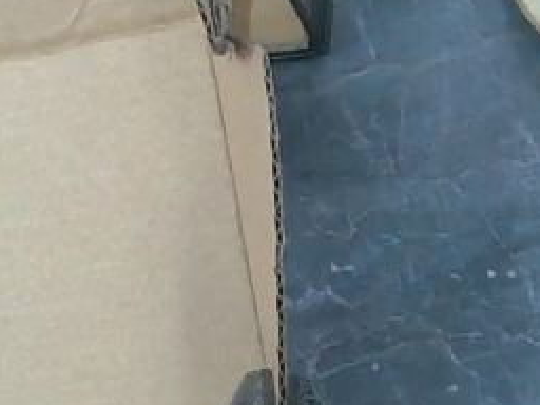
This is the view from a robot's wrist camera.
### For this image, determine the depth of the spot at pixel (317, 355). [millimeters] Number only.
316

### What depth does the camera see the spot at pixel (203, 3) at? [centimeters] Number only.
19.3

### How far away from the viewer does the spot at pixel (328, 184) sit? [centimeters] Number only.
33.9

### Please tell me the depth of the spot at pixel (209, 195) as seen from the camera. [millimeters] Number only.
192

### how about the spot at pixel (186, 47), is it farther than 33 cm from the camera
no

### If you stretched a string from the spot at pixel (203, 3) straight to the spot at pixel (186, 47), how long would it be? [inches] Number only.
0.5

